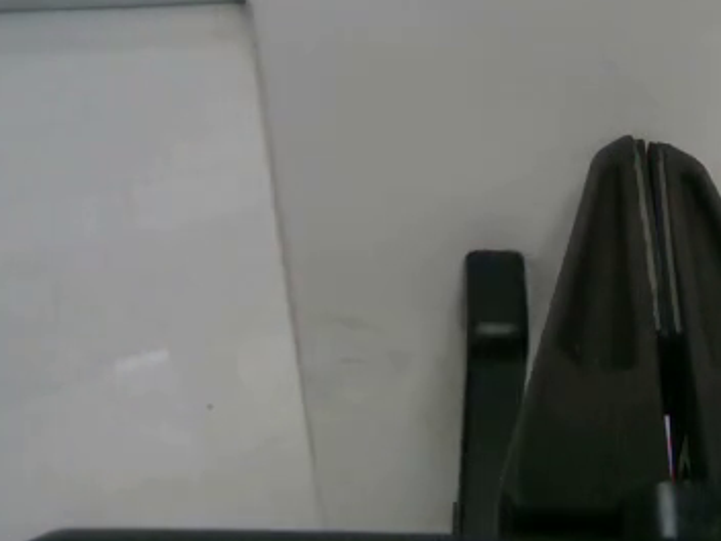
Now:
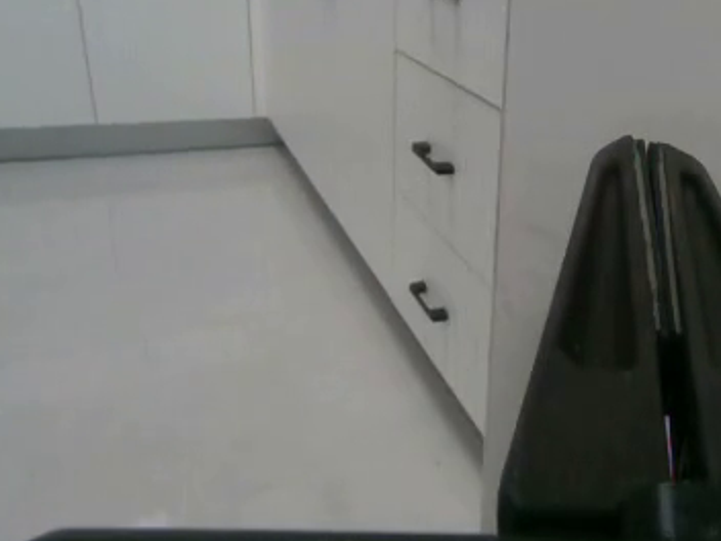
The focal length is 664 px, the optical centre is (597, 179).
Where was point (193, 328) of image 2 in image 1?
[177, 176]
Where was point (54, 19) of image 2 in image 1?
out of view
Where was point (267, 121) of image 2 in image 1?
out of view
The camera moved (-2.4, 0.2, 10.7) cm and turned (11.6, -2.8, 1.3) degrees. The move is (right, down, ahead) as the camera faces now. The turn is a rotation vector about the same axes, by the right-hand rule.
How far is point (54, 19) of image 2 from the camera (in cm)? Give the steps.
In image 1: out of view, so can't triangulate
Depth by eye ≈ 169.5 cm
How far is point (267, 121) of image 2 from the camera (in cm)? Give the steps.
In image 1: out of view, so can't triangulate
Depth by eye ≈ 208.0 cm
